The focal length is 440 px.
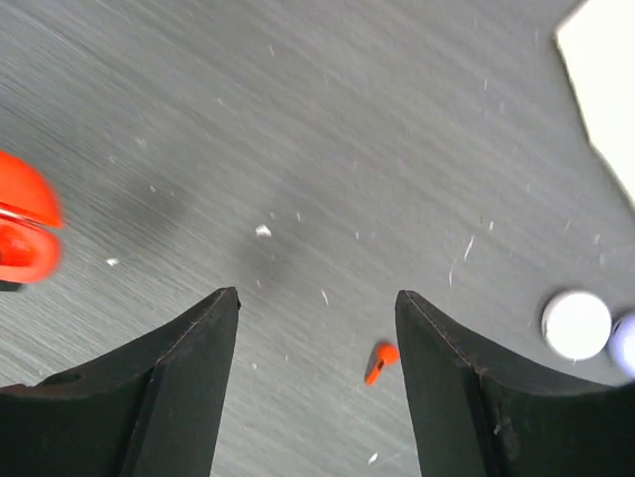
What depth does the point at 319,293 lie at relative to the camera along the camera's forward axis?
31.8 centimetres

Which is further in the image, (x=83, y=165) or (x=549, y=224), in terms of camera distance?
(x=549, y=224)

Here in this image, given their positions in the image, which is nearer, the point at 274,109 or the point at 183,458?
the point at 183,458

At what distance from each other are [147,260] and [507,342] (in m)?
0.27

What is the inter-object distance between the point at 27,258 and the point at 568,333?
1.098 feet

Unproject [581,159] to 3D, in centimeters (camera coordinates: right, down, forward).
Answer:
(20.6, -6.1, 33.8)

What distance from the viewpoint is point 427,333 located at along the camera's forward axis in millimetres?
105

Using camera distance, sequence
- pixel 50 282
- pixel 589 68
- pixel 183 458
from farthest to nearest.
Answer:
pixel 589 68 > pixel 50 282 > pixel 183 458

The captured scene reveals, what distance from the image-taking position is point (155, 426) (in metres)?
0.08

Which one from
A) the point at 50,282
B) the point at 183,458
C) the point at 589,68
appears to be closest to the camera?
the point at 183,458

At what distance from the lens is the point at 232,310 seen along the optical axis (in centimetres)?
14.7

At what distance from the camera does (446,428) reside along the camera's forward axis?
0.09 m

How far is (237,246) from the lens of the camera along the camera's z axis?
31.4 cm

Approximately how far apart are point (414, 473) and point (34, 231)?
0.976ft

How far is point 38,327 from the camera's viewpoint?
300 mm

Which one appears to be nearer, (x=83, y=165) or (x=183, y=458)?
(x=183, y=458)

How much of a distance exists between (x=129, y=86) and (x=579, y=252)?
1.168ft

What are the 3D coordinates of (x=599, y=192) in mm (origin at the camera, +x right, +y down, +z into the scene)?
(221, -36, 339)

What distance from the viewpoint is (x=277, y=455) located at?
311 mm

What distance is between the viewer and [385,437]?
1.045 ft

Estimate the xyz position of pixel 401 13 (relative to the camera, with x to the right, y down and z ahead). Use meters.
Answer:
(0.063, -0.168, 0.329)

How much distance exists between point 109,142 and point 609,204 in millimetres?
378

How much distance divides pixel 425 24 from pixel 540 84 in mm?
101
